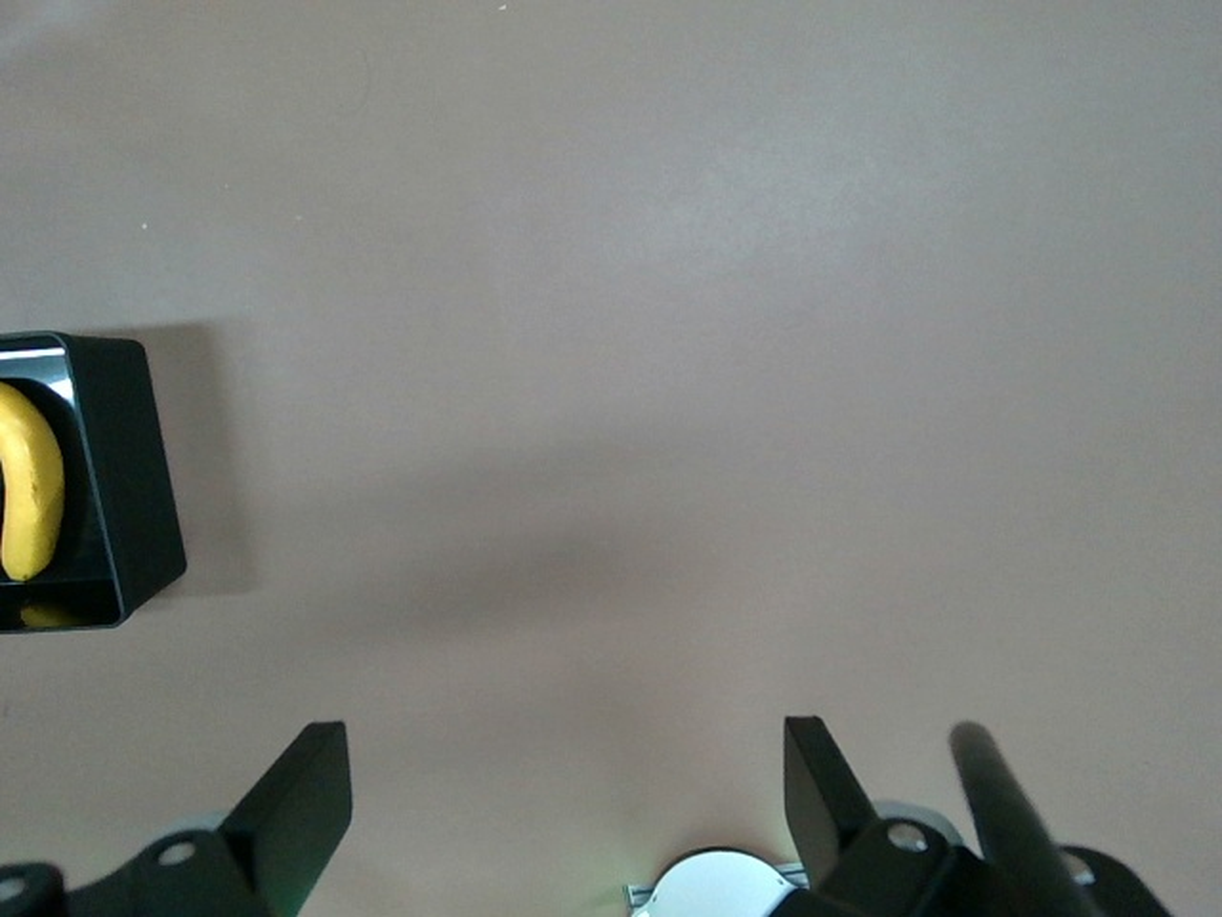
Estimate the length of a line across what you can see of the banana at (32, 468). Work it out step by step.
True size ~ 15.8 cm
Edges: (32, 404), (32, 577)
Apparent size = 577 - 404 = 173 px
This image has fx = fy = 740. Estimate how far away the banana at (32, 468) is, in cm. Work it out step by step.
Depth = focal length * true size / apparent size = 740 * 15.8 / 173 = 67.6 cm
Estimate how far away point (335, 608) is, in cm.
70.2
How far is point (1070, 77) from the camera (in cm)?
58.0
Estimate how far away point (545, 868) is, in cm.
74.9
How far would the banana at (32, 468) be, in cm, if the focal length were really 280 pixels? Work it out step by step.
Depth = focal length * true size / apparent size = 280 * 15.8 / 173 = 25.6 cm
